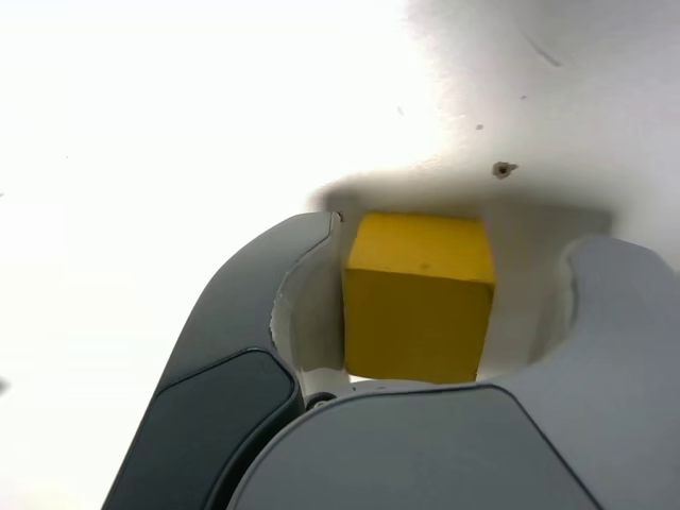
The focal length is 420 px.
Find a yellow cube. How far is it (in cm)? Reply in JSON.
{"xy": [419, 276], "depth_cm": 11.2}
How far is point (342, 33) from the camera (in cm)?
12.1
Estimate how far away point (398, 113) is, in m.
0.129
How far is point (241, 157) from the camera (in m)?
0.146
